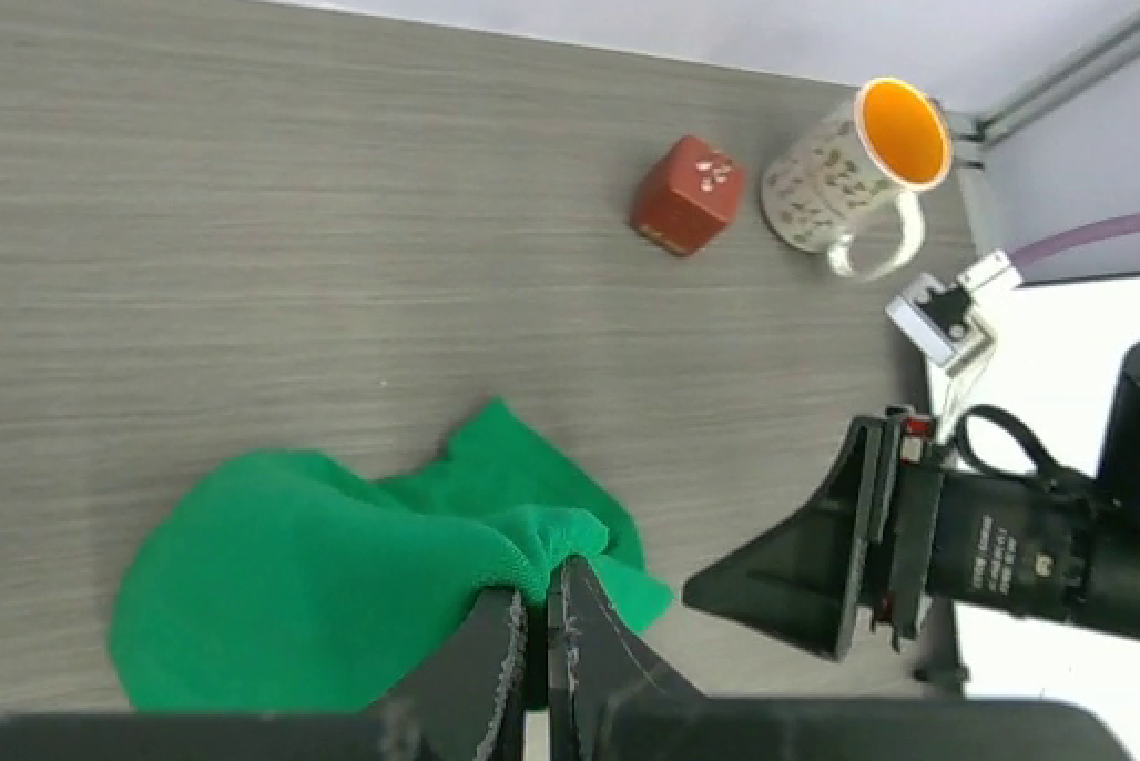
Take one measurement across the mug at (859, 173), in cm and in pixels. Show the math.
Physical span ≈ 11.4 cm
Edges: (817, 127), (922, 242)
Span in pixels = √((922 − 817)² + (242 − 127)²) = 156 px
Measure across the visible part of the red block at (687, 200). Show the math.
Physical span ≈ 7.7 cm
Edges: (658, 245), (720, 152)
Span in pixels = √((720 − 658)² + (245 − 152)²) = 112 px
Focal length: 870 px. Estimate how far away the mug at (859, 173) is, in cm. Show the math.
Depth = focal length × physical span ÷ span in pixels = 870 × 11.4 ÷ 156 = 63.6 cm
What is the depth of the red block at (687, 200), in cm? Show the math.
Depth = focal length × physical span ÷ span in pixels = 870 × 7.7 ÷ 112 = 59.8 cm
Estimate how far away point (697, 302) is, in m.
0.662
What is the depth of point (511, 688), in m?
0.092
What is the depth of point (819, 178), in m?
0.645
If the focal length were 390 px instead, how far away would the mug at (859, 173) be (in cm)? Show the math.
Depth = focal length × physical span ÷ span in pixels = 390 × 11.4 ÷ 156 = 28.5 cm
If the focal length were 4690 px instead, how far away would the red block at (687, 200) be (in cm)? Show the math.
Depth = focal length × physical span ÷ span in pixels = 4690 × 7.7 ÷ 112 = 322.4 cm
